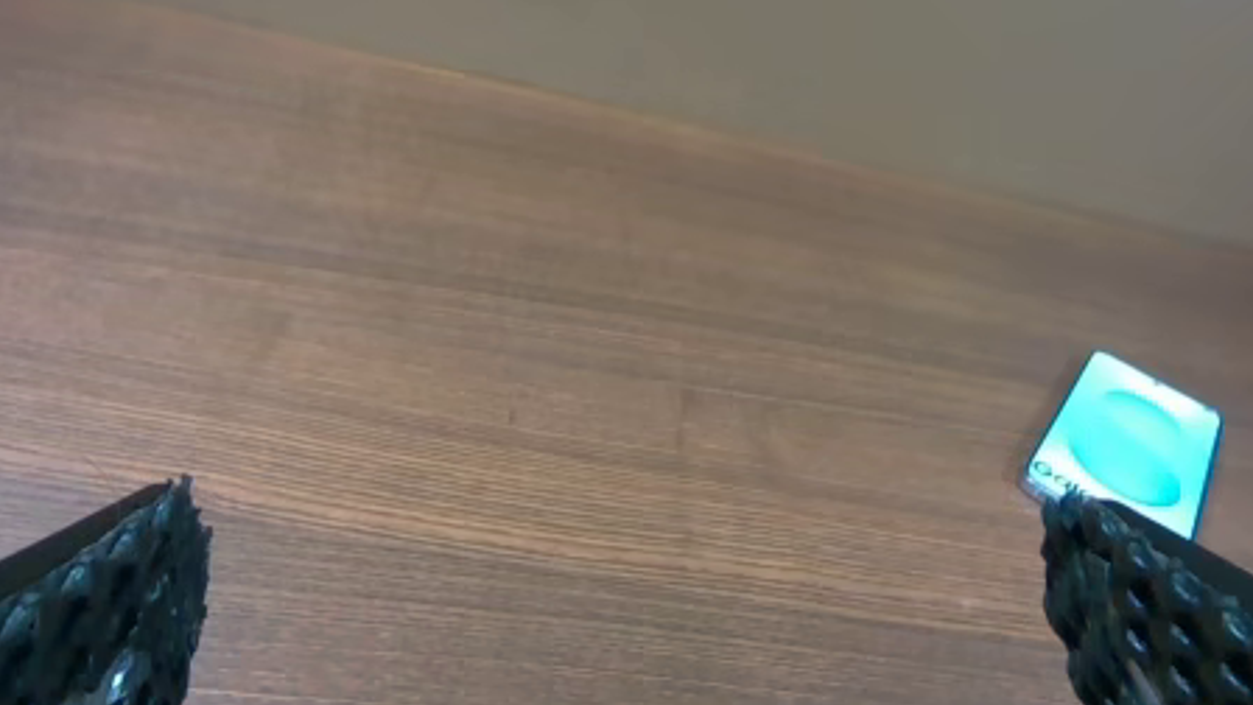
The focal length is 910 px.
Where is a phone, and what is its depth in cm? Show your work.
Position in the image: (1131, 440)
Edges: (1052, 420), (1211, 463)
Size in the image = sqrt((1211 - 1052)^2 + (463 - 420)^2) = 165 px
Physical size ≈ 8.1 cm
Depth = focal length * physical size / size in the image = 910 * 8.1 / 165 = 44.7 cm
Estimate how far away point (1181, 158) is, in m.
0.68
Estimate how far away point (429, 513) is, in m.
0.30
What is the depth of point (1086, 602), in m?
0.09
